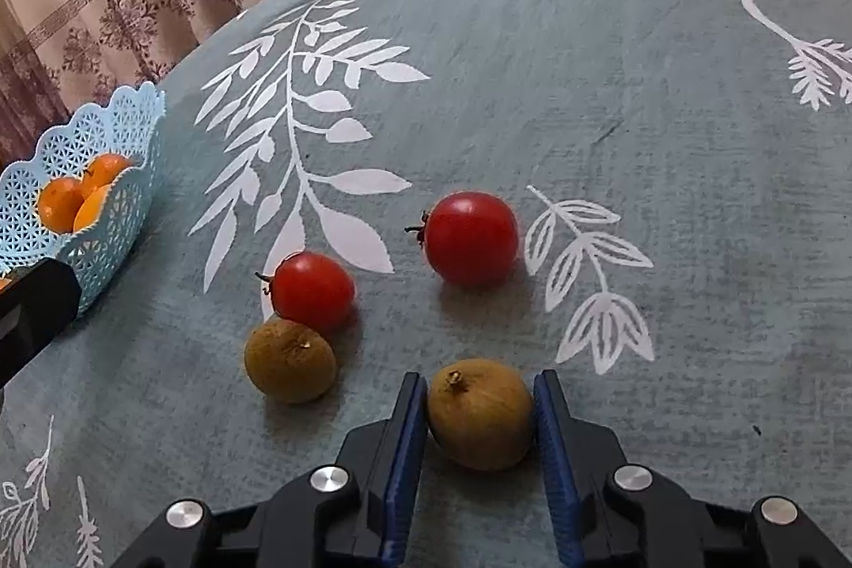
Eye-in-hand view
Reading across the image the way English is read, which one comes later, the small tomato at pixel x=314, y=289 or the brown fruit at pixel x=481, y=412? The brown fruit
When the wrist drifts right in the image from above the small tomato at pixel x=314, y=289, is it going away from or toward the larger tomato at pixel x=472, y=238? Toward
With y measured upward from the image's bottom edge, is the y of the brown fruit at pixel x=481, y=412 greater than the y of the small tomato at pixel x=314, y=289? No
